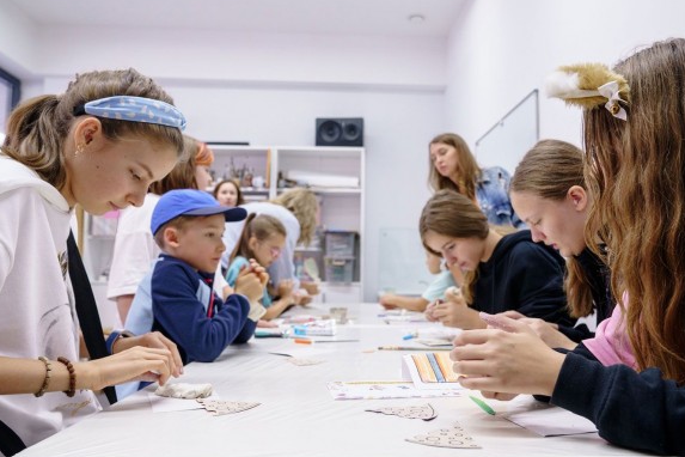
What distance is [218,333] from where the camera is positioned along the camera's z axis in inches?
57.4

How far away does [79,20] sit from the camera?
5.12 m

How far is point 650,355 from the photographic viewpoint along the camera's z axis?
830mm

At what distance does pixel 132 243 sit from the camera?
203 cm

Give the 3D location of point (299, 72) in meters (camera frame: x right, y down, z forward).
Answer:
(-0.41, -1.48, 5.24)

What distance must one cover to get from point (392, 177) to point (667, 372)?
4.65 metres

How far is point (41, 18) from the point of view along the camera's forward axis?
16.7ft

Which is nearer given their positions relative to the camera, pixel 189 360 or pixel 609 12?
pixel 189 360

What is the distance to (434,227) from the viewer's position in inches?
81.0

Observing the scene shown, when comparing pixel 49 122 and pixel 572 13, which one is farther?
pixel 572 13

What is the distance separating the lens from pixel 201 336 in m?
1.41

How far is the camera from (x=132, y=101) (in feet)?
3.60

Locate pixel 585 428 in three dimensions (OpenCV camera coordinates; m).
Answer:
(0.35, 0.29, 0.79)

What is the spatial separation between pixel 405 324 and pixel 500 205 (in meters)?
0.85

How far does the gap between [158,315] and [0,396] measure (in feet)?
1.82

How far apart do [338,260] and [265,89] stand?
5.94 ft

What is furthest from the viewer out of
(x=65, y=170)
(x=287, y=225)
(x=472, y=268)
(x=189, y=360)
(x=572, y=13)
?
(x=287, y=225)

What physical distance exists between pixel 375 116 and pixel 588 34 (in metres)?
3.18

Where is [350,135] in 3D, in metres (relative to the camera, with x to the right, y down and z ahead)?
(0.08, -0.86, 5.11)

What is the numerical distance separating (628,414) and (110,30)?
18.4ft

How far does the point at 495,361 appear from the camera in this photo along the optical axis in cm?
77

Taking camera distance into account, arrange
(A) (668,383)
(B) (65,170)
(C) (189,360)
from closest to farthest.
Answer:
(A) (668,383) → (B) (65,170) → (C) (189,360)

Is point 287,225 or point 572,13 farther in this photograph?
point 287,225
